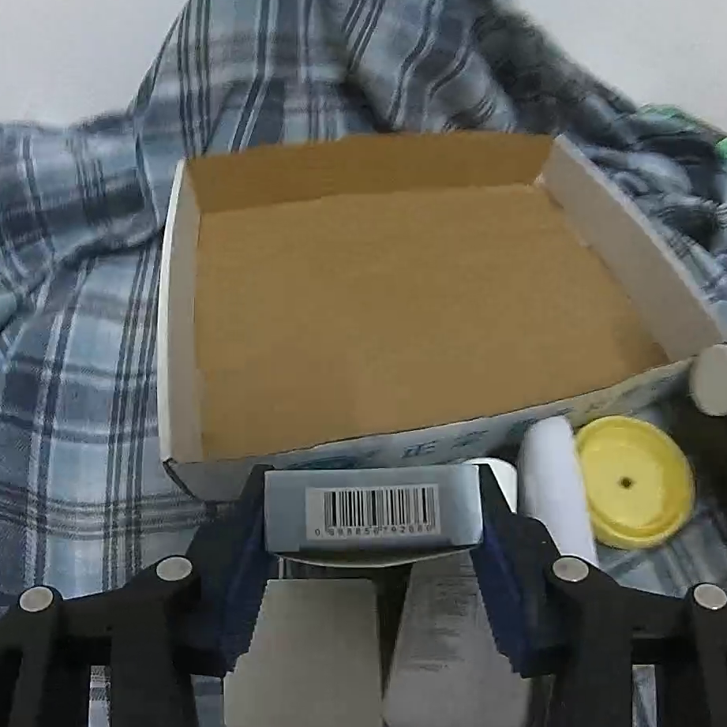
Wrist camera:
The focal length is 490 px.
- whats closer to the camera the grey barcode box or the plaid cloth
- It's the grey barcode box.
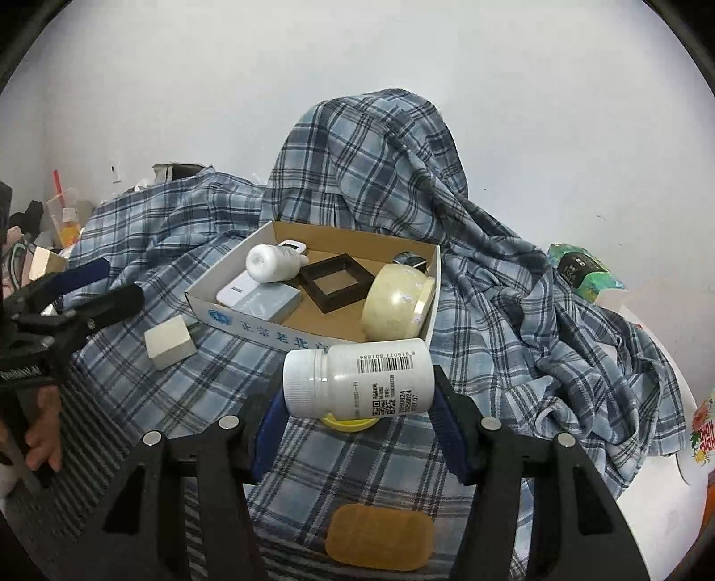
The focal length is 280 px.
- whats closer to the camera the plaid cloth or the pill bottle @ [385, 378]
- It's the pill bottle.
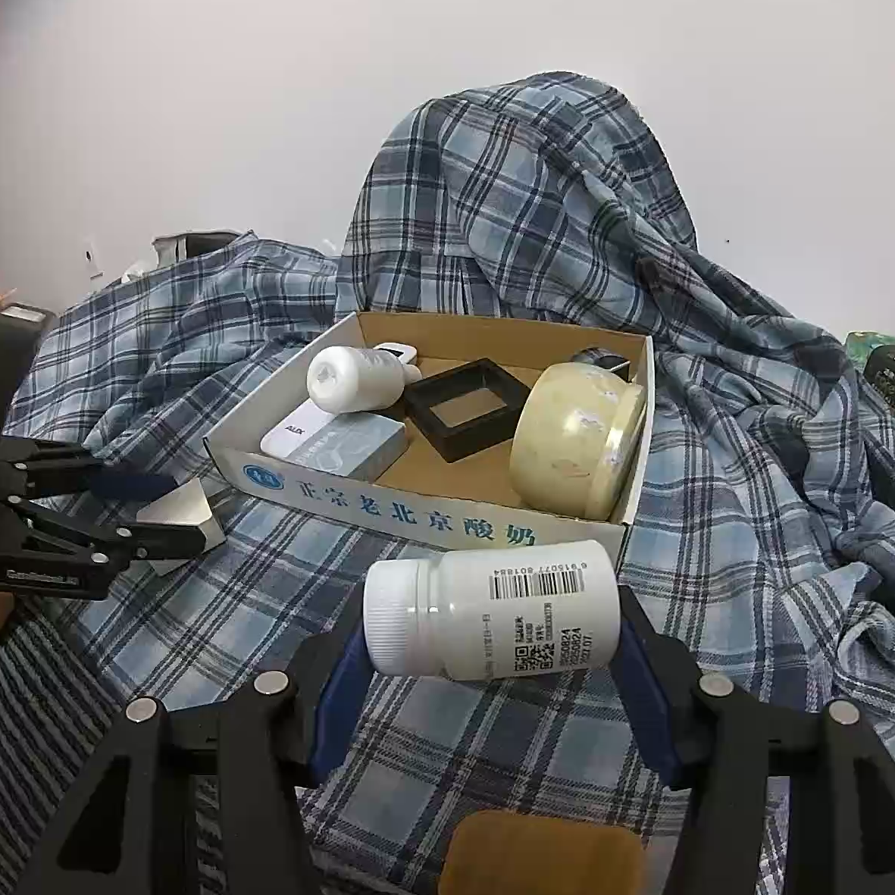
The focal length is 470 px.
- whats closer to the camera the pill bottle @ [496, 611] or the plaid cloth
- It's the pill bottle.
